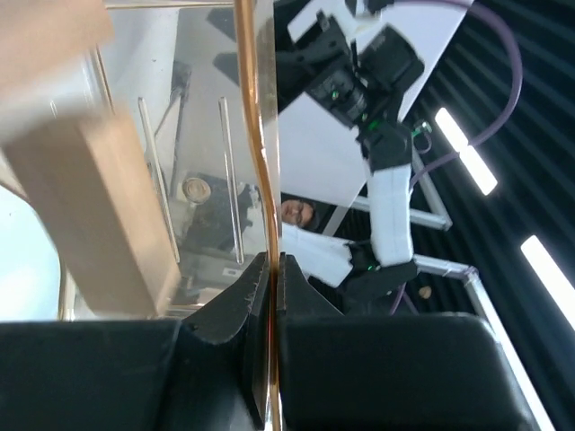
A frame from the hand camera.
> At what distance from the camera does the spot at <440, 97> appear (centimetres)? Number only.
351.4
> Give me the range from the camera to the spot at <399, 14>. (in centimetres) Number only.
74.2
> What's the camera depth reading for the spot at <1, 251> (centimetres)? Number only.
21.1
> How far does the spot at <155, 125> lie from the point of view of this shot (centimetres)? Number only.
12.8
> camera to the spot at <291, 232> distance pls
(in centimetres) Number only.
56.3
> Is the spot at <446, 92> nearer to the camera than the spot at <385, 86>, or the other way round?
spot at <385, 86>
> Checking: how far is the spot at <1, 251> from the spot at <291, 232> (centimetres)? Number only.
39.4
